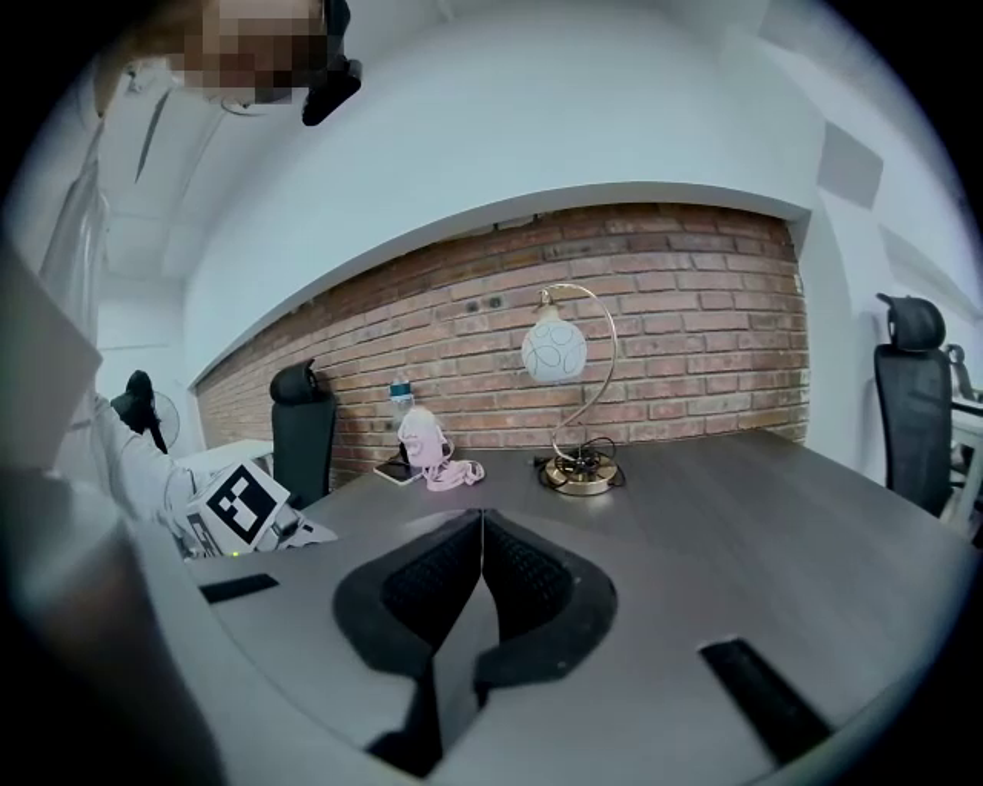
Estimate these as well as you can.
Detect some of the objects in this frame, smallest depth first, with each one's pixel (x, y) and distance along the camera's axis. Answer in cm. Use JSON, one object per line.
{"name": "pink fabric pouch", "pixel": [427, 449], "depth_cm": 57.9}
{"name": "smartphone", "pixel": [397, 470], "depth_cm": 59.4}
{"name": "clear plastic bottle", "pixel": [401, 399], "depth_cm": 69.3}
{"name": "black office chair", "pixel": [303, 413], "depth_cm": 79.1}

